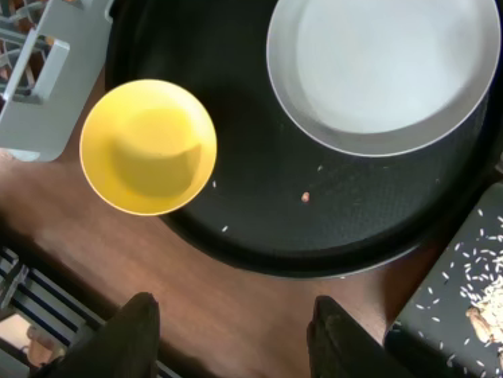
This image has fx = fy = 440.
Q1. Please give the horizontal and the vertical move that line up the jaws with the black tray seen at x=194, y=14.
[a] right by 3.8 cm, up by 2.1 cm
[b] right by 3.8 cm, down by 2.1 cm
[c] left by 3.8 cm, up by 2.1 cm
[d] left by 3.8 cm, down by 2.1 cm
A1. c

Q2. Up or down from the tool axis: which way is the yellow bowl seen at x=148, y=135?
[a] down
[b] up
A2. a

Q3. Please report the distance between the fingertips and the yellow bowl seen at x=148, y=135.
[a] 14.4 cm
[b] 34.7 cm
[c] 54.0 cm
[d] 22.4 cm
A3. b

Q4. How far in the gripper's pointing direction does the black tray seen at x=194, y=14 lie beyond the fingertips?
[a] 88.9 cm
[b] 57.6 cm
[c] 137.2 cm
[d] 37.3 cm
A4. d

